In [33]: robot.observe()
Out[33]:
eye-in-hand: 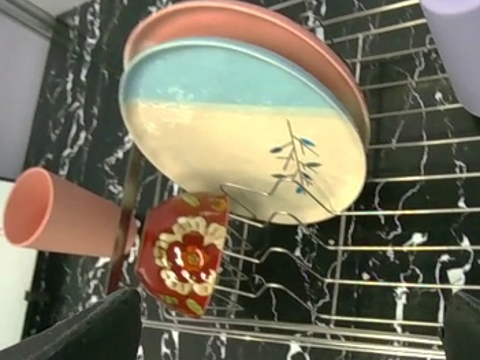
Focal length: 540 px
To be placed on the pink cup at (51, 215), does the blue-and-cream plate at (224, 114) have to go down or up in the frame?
Down.
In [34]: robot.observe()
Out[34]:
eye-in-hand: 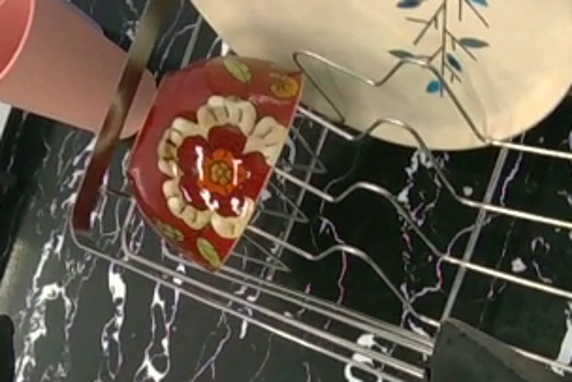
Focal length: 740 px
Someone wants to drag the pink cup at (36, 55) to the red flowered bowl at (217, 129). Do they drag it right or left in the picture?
Right.
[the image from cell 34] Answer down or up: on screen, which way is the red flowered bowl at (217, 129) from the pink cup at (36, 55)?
Down.
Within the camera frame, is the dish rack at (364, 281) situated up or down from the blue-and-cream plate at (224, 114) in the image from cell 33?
Down.
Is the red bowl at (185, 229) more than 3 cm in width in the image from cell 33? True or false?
True.
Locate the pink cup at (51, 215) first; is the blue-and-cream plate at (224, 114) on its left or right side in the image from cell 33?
Right.
